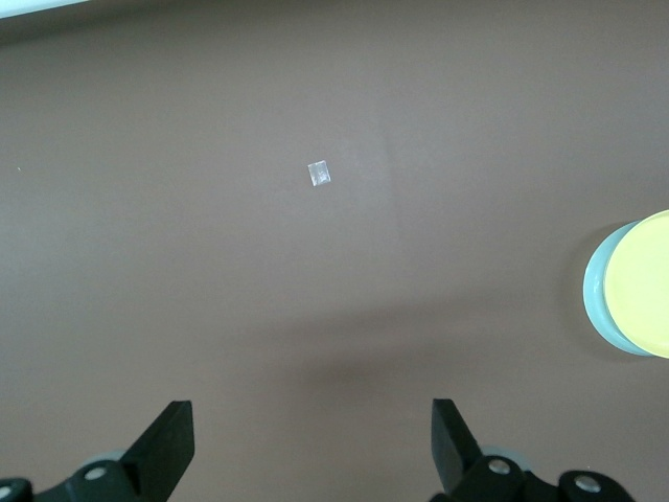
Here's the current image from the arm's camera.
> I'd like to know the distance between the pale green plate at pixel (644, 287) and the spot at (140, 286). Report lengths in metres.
0.657m
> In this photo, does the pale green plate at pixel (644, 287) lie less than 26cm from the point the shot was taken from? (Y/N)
N
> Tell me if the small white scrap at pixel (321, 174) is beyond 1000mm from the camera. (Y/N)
N
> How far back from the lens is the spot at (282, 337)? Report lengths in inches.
21.9in
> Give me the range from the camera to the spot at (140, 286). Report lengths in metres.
0.565m
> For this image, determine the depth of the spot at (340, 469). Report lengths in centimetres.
56.2cm
